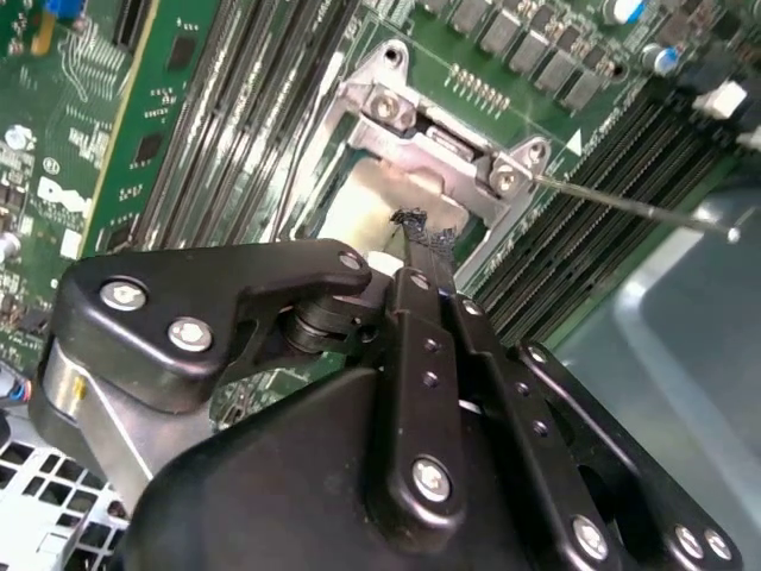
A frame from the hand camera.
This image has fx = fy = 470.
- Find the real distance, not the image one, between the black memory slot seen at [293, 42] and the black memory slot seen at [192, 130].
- roughly 1.7 inches
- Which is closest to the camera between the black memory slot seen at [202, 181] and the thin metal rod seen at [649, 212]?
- the thin metal rod
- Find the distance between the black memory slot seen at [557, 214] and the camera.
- roughly 6.4 inches
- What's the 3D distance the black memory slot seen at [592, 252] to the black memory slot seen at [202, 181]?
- roughly 5.5 inches
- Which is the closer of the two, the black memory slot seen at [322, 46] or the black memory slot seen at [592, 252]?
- the black memory slot seen at [322, 46]
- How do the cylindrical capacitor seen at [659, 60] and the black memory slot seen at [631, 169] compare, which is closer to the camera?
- the cylindrical capacitor
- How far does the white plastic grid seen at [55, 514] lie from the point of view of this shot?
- roughly 8.9 inches
